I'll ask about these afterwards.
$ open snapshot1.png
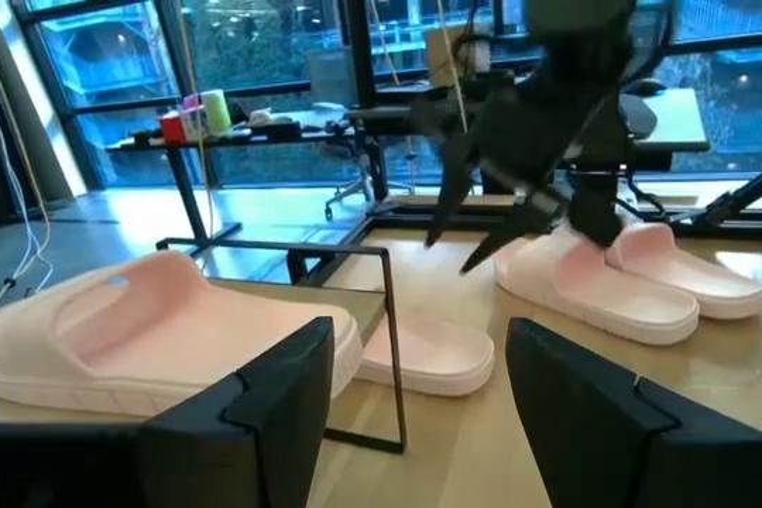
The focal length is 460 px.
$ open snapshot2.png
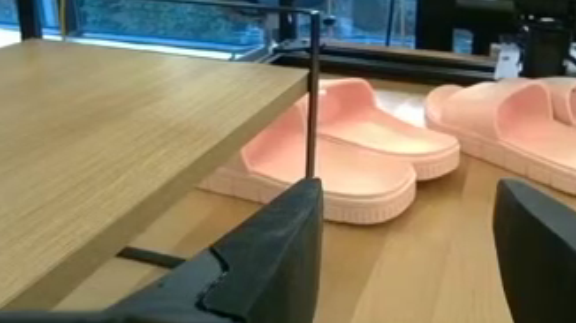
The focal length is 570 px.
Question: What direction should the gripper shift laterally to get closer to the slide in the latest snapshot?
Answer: right

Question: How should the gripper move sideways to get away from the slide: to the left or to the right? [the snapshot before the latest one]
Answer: right

